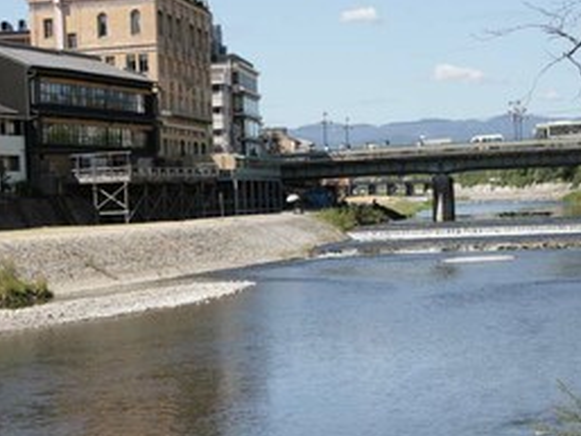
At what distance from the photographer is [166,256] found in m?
74.5

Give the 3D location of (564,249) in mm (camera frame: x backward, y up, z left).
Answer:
(-79895, -1963, -16340)

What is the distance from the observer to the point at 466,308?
160 ft

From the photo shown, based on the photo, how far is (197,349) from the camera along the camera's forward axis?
39.2 metres

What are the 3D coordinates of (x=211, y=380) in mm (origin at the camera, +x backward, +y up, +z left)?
(-32708, -4147, 2008)

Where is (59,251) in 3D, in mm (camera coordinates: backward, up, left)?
(-64923, -1705, 11718)

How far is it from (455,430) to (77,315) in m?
27.2

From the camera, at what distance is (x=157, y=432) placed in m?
25.4

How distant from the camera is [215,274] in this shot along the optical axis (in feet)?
240

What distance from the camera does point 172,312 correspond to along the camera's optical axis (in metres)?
51.0

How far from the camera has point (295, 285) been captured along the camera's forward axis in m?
63.0

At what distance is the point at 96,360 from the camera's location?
1456 inches

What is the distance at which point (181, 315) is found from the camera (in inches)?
1971

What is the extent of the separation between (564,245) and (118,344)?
47096mm
